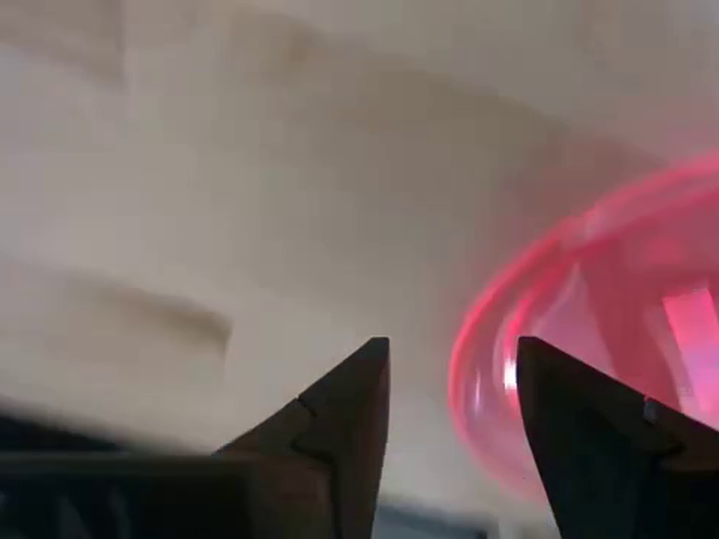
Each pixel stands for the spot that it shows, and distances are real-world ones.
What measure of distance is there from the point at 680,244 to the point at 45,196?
0.180 meters

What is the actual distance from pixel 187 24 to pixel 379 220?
0.212 ft

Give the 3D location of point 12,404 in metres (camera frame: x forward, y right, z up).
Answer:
(0.237, -0.159, -0.062)

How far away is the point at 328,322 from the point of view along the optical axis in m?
0.166

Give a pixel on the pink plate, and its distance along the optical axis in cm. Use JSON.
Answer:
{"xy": [674, 330], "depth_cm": 13.8}

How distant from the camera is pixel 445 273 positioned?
14.4cm

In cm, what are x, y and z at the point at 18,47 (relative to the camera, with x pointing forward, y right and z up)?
(12.2, -8.0, 5.2)

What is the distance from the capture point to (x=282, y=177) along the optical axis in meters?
0.132

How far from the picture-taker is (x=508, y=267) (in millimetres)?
138

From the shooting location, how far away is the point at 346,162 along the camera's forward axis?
0.126 meters

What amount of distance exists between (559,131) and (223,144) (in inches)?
3.30

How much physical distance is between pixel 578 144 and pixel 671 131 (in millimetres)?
21

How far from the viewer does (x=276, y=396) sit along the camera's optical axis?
19.9 cm

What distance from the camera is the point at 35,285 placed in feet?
0.579

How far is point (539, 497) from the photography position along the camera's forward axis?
0.221 m

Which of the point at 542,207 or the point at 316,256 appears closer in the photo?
the point at 542,207

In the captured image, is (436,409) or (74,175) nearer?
(74,175)

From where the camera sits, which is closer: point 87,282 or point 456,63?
point 456,63
